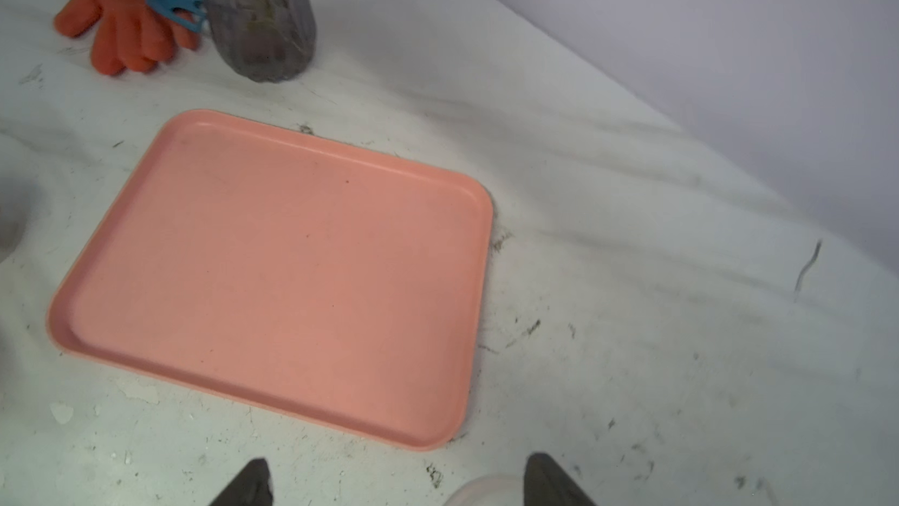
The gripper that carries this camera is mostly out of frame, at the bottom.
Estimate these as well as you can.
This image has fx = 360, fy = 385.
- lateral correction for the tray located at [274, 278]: left by 0.10 metres
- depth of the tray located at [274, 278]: 0.29 metres
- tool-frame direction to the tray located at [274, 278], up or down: down
